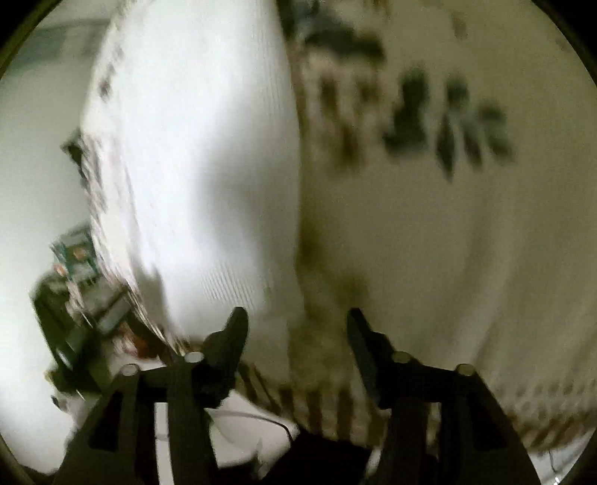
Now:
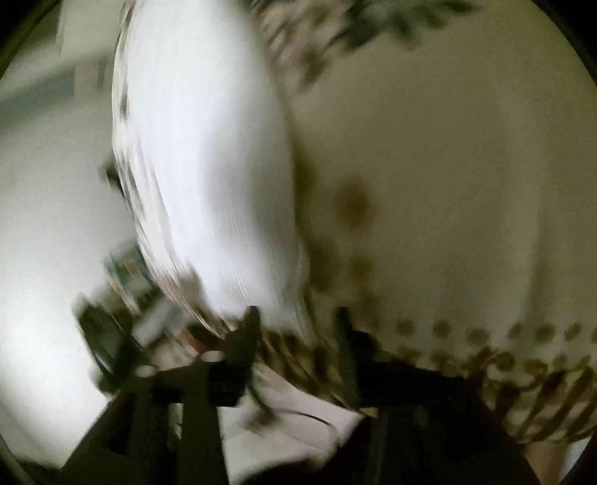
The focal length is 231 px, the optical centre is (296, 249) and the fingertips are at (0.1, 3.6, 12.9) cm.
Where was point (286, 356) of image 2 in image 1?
[252, 382]
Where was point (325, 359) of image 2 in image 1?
[292, 391]
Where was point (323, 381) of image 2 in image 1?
[288, 406]
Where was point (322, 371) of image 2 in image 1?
[290, 399]
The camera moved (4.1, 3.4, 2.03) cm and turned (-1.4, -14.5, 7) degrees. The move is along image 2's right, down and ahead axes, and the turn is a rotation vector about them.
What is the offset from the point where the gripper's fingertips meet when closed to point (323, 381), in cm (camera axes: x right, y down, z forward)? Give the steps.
In image 1: (288, 406)
Lens distortion: large, but it has little effect on this depth
With the camera's turn undone = (288, 406) rotated by (1.4, 14.5, -7) degrees = (366, 399)
Parallax in x = 366 − 323 = 43 px
Pixels from centre = 366 − 296 = 70 px
Depth = (focal length × move right − pixels from centre × move ahead) / parallax = (231 × 4.1 − 70 × 2.03) / 43 = (947.1 − 142.1) / 43 = 805 / 43 = 18.7 cm
Right of the camera ≈ 2.5 cm
Down from the camera ≈ 12.1 cm
From the fingertips = (right, down, depth) − fingertips = (2.5, 12.1, 18.7) − (0.1, 3.6, 12.9) = (2.4, 8.5, 5.8) cm
Between the fingers? no
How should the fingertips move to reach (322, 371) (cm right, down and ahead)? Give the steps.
In image 1: (290, 399)
Lens distortion: large, but it has little effect on this depth
With the camera's turn undone = (290, 399) rotated by (1.4, 14.5, -7) degrees = (368, 392)
Parallax in x = 368 − 322 = 46 px
Pixels from centre = 368 − 296 = 72 px
Depth = (focal length × move right − pixels from centre × move ahead) / parallax = (231 × 4.1 − 72 × 2.03) / 46 = (947.1 − 146.16) / 46 = 800.94 / 46 = 17.4 cm
Right of the camera ≈ 2.2 cm
Down from the camera ≈ 10.2 cm
From the fingertips = (right, down, depth) − fingertips = (2.2, 10.2, 17.4) − (0.1, 3.6, 12.9) = (2.1, 6.6, 4.5) cm
Between the fingers? no
